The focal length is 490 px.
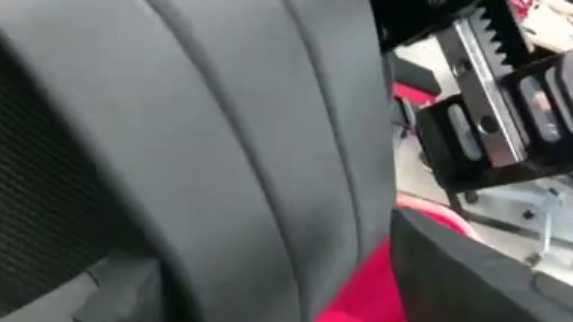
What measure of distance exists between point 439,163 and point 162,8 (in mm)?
121

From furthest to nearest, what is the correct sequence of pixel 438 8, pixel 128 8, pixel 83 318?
pixel 438 8 → pixel 128 8 → pixel 83 318

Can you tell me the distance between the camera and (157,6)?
8.3 centimetres

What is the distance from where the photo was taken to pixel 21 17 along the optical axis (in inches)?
2.85

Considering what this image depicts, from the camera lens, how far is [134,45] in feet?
0.261

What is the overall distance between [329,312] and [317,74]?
1.850 feet

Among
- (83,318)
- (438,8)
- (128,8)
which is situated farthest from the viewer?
(438,8)

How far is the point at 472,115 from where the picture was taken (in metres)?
0.158

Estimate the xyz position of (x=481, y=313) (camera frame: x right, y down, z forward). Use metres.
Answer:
(0.028, 0.022, 0.075)

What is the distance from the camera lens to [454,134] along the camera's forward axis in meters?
0.166

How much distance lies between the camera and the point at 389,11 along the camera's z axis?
0.473 feet

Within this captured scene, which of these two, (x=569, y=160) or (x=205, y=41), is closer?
(x=205, y=41)

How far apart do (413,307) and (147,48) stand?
6.9 cm

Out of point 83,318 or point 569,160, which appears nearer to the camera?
point 83,318

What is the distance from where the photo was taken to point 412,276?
0.096 metres

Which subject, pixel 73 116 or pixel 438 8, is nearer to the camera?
pixel 73 116

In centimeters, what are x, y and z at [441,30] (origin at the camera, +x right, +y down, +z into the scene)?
(4.7, -4.0, 15.1)

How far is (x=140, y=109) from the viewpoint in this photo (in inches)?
3.09

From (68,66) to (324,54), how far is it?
0.056 m

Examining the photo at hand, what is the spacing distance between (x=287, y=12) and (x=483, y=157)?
90 millimetres

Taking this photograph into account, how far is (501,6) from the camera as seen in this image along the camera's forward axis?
149 mm

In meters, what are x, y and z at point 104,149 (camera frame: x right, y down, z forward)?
(-0.029, -0.002, 0.074)

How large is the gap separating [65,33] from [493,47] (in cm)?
12.5
